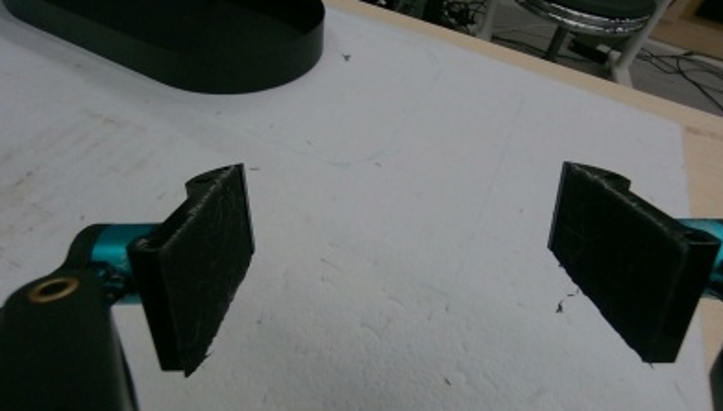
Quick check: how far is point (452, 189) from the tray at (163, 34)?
273 millimetres
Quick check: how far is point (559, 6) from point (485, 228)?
846 millimetres
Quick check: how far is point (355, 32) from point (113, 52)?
198 millimetres
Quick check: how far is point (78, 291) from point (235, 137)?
206 millimetres
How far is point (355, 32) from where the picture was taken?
374 millimetres
